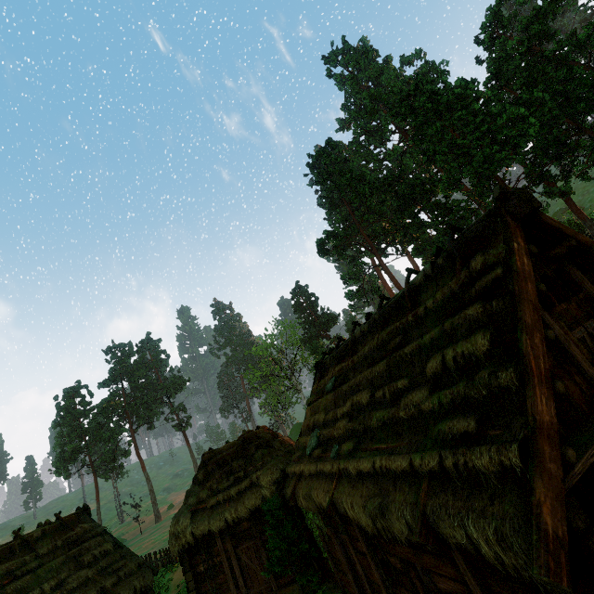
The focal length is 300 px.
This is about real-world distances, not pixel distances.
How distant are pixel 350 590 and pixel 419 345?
9413mm

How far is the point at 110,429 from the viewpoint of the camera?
190 feet

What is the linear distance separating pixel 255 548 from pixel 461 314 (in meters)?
14.6

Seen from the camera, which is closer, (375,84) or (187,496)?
(187,496)

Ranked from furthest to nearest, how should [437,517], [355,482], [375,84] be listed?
[375,84] → [355,482] → [437,517]

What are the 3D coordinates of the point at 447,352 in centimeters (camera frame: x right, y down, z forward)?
(302, 110, 594)

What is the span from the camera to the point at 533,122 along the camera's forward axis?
23797mm

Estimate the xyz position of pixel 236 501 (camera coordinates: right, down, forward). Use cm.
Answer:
(-286, 962, 1396)

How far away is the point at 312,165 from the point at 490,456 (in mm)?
44736

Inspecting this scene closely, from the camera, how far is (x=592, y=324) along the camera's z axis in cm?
607

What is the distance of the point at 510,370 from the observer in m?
4.42

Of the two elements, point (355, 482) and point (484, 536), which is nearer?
point (484, 536)

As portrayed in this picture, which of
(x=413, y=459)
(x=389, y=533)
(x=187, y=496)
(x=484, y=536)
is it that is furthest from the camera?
(x=187, y=496)

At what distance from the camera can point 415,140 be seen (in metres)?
31.1

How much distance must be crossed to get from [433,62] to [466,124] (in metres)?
27.6

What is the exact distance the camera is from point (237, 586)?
13.3 metres

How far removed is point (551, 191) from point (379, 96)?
2712 cm

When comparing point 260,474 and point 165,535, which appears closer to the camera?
point 260,474

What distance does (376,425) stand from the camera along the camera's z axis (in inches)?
295

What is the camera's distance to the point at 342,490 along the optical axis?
8.00 metres

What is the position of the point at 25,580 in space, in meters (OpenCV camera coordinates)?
(-12.08, 12.61, 13.21)

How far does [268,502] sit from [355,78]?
63152mm

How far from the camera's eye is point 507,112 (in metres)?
25.8
